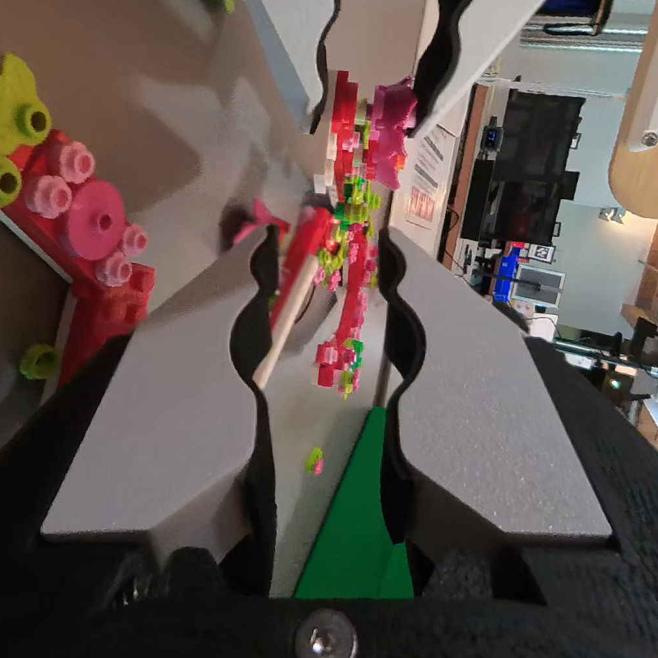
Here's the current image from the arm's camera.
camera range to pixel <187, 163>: 14 centimeters
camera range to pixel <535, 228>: 328 centimeters
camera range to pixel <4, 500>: 7 centimeters
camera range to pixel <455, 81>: 13 centimeters
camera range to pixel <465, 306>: 10 centimeters
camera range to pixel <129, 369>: 9 centimeters
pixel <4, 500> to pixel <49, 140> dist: 6 centimeters
